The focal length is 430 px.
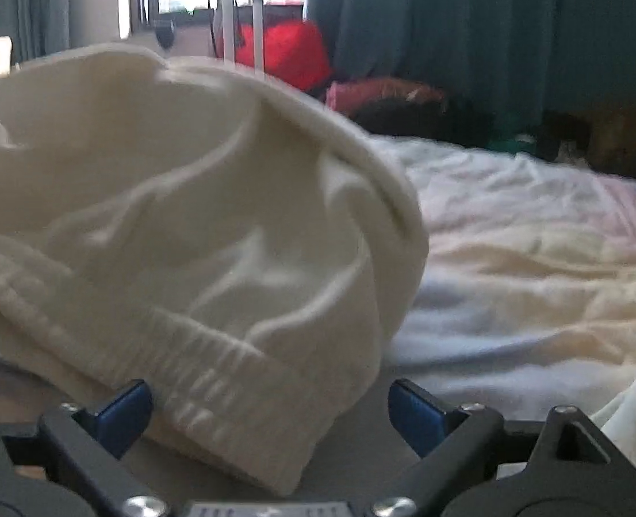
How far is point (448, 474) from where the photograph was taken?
6.6cm

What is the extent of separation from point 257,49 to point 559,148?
3.252 feet

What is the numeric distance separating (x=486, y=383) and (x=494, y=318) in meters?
0.07

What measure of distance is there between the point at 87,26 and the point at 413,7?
139.3 cm

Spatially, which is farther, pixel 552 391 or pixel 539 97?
pixel 539 97

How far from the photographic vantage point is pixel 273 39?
3.895ft

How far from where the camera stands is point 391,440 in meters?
0.17

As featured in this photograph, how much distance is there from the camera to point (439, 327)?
0.23 metres

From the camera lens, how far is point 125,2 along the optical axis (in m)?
1.51

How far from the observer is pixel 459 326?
23.8 cm

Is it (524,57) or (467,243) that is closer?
(467,243)

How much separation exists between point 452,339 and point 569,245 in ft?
0.72

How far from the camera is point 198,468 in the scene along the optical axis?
0.491ft

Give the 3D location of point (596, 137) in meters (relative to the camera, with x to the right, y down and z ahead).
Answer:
(1.099, -0.489, 1.366)

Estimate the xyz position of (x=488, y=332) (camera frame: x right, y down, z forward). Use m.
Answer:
(0.102, 0.042, 0.237)

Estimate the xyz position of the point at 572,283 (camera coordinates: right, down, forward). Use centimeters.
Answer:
(20.8, 1.6, 30.2)

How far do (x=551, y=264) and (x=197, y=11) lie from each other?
1700 millimetres

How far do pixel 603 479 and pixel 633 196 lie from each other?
64.1cm

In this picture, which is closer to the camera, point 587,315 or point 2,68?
point 587,315

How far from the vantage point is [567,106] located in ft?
4.67

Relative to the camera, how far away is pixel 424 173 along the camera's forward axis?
1.630 feet

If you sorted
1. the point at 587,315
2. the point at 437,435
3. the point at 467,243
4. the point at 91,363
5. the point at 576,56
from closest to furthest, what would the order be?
the point at 437,435, the point at 91,363, the point at 587,315, the point at 467,243, the point at 576,56

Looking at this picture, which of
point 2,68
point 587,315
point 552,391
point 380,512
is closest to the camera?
point 380,512
